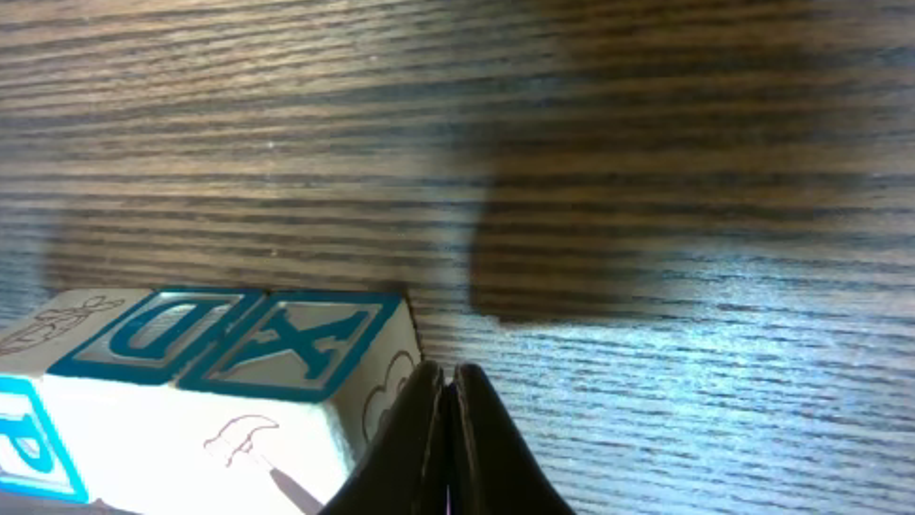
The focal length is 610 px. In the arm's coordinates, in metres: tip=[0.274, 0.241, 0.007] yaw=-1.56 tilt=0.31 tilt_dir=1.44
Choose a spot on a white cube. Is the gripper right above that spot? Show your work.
White cube: pixel (176, 400)
Spot straight below the gripper: (472, 334)
Error right in the image ≈ -0.041 m
Error up in the image ≈ -0.002 m
Image right, in the arm's axes = (cos(yaw), sin(yaw)) = (cos(-1.56), sin(-1.56)) = (0.011, -1.000)
Image up, in the arm's axes = (-sin(yaw), cos(yaw)) = (1.000, 0.011)
Move = error right * image right + error up * image up = -0.041 * (0.011, -1.000) + (-0.002) * (1.000, 0.011) = (-0.002, 0.041) m
Target = tip + move = (0.274, 0.241) + (-0.002, 0.041) = (0.272, 0.282) m
Length of the move = sqrt((-0.002)^2 + 0.041^2) = 0.041 m
Lined up (within 0.02 m)? 0.041 >= 0.02, so no
